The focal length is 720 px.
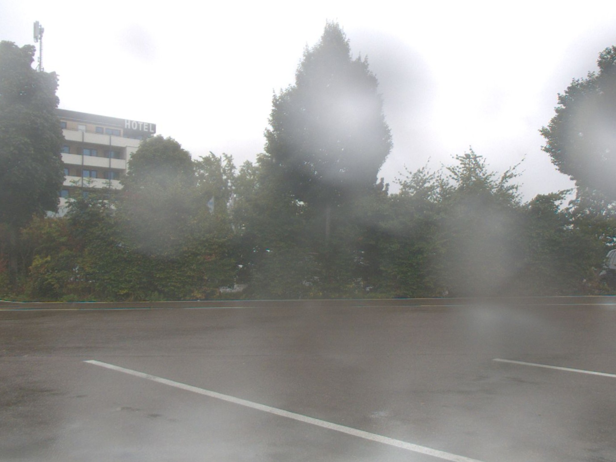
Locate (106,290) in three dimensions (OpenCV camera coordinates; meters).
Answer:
(-4.86, 1.36, 17.51)

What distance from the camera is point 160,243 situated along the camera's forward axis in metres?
17.4

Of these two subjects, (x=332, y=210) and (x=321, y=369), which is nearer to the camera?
(x=321, y=369)

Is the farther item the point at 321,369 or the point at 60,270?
the point at 60,270

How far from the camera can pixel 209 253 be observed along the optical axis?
1741cm

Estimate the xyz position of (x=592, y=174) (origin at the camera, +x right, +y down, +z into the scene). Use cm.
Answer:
(762, -144, 1919)

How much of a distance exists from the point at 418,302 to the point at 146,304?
654 centimetres

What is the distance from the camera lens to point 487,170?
18.8 metres

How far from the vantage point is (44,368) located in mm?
8465

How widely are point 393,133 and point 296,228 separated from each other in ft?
11.1

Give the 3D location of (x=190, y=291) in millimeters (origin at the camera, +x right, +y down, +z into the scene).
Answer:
(-2834, 1402, 17472)

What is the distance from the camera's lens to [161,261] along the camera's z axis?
1745cm

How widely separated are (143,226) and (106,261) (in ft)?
3.86

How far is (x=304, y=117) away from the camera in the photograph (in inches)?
683

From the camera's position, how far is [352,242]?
57.6 ft

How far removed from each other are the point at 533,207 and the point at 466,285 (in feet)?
8.15

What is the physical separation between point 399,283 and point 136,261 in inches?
250

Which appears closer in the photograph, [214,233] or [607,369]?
[607,369]

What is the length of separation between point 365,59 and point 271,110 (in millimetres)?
2661

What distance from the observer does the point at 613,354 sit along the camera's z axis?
29.3ft

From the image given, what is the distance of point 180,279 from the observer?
1742cm
